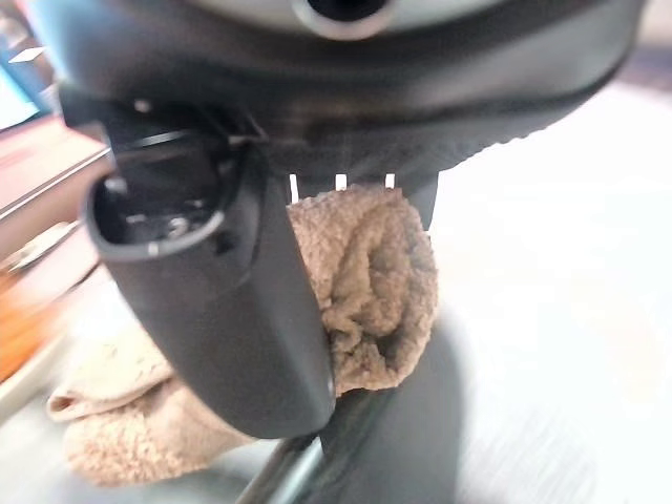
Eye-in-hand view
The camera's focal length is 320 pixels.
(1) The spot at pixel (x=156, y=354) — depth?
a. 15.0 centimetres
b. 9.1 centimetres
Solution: b
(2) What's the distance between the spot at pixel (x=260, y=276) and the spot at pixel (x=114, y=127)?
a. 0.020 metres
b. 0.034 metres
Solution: b
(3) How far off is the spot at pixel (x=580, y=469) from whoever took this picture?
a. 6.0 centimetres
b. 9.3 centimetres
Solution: b
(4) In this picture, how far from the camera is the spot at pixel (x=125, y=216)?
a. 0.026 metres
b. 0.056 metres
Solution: b
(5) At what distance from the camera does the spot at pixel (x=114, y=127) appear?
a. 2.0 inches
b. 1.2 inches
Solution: a
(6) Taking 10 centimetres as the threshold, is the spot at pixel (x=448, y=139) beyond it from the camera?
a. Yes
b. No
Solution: b
